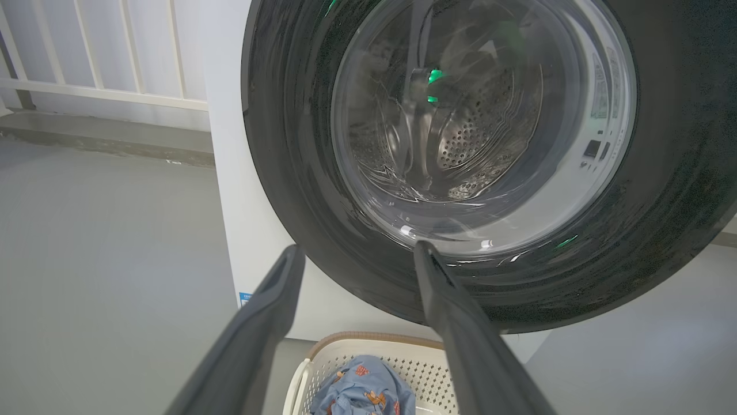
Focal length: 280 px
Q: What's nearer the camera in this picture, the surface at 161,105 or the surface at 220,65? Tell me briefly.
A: Should be the surface at 220,65.
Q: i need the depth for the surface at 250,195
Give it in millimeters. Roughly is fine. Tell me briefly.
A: Approximately 373 millimeters.
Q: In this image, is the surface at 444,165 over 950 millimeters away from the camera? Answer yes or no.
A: No
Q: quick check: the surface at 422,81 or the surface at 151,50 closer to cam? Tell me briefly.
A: the surface at 422,81
